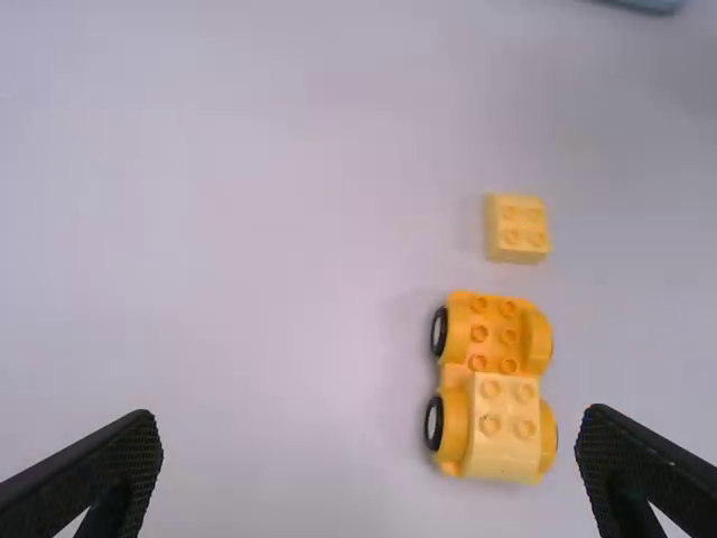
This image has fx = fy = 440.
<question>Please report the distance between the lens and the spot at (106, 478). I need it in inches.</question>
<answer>3.0 inches from the camera.</answer>
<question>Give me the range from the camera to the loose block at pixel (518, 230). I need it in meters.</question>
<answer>Maybe 0.262 meters.</answer>
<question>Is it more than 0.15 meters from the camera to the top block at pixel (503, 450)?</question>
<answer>yes</answer>
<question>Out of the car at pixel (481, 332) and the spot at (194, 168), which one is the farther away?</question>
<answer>The spot at (194, 168) lies farther out.</answer>
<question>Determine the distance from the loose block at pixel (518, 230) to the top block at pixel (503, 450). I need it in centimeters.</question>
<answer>I get 12.8 centimeters.</answer>
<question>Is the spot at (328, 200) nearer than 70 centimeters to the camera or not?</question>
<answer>yes</answer>
